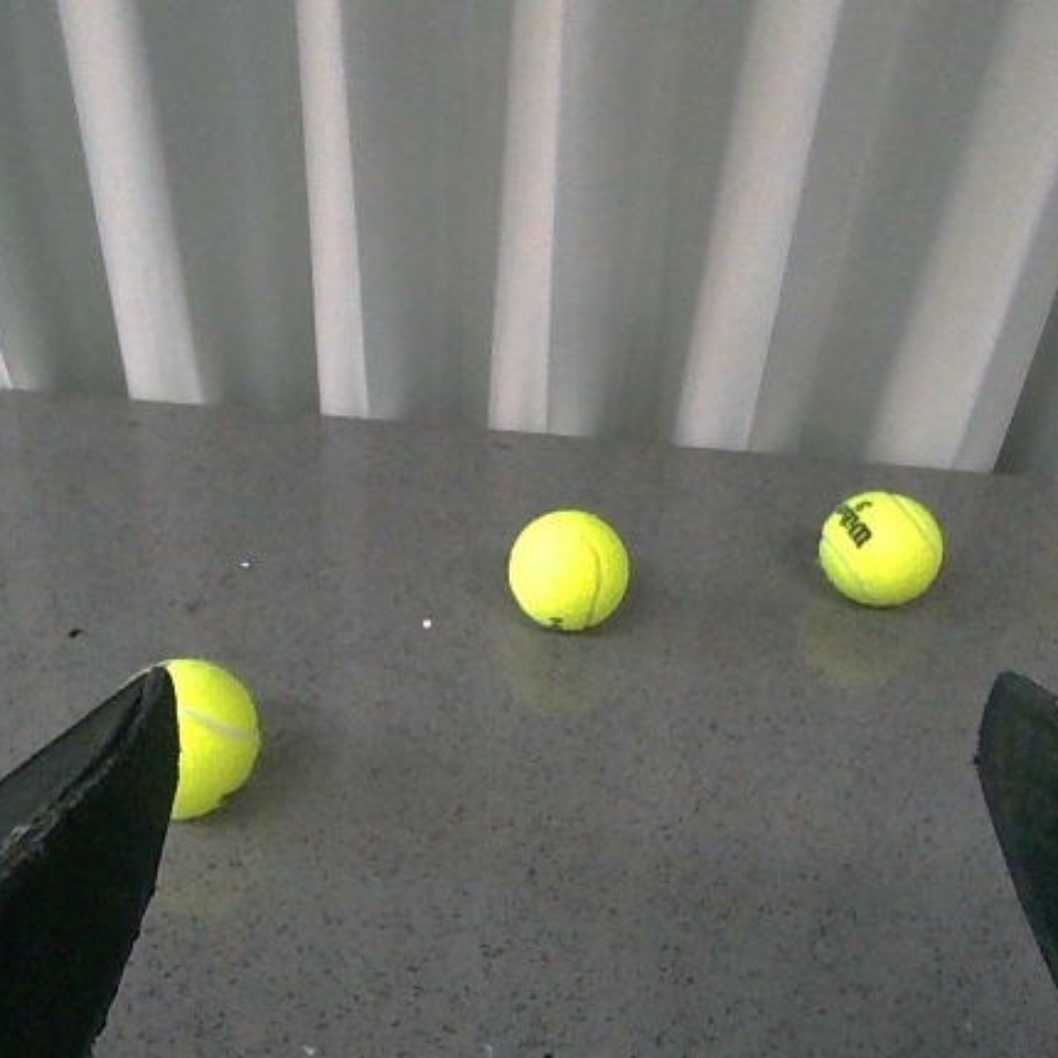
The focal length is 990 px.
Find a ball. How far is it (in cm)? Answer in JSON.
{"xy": [879, 535], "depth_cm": 56.5}
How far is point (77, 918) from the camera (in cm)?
8.0
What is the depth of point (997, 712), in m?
0.097
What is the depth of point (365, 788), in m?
0.446
